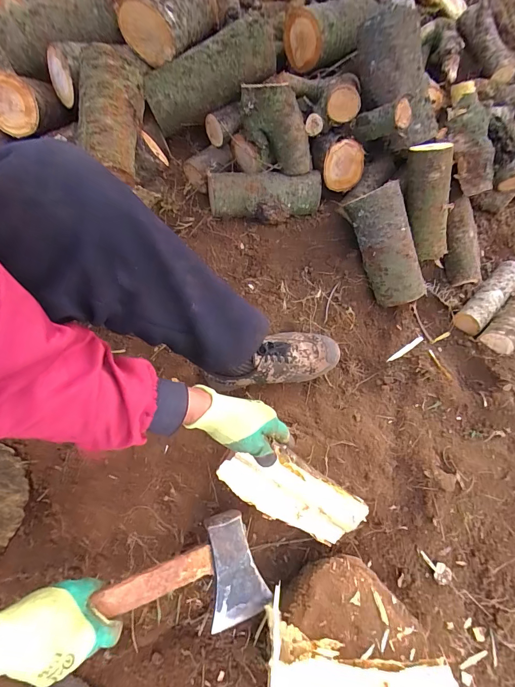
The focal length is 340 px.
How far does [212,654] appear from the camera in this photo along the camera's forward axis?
0.591 metres

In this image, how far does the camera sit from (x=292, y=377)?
68.9cm

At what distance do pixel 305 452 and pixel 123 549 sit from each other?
35.0cm

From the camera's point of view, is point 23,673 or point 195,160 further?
point 195,160

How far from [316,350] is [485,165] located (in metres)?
0.590

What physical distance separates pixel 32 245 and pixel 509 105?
1279 millimetres

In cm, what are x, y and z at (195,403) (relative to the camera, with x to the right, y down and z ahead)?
(-7.7, 7.4, 42.6)

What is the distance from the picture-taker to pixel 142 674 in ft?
1.911

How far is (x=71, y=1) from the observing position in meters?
0.715

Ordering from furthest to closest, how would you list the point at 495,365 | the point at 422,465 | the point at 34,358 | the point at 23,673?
the point at 495,365 → the point at 422,465 → the point at 23,673 → the point at 34,358

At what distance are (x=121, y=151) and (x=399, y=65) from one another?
21.83 inches

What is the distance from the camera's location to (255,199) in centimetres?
77.6

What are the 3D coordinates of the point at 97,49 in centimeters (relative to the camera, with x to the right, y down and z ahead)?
(-29.9, -55.0, 64.5)

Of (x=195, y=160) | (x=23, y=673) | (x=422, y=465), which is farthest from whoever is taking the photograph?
(x=195, y=160)

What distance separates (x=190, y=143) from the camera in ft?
2.913

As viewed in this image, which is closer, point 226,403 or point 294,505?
point 226,403

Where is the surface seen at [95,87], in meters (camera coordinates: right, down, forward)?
(-0.297, -0.470, 0.631)

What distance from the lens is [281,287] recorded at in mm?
784

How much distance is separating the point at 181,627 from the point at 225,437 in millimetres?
434

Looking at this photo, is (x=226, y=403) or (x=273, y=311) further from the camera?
(x=273, y=311)

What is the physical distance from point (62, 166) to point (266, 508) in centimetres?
50.1

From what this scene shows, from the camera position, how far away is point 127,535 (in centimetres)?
57.2

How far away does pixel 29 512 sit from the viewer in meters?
0.626
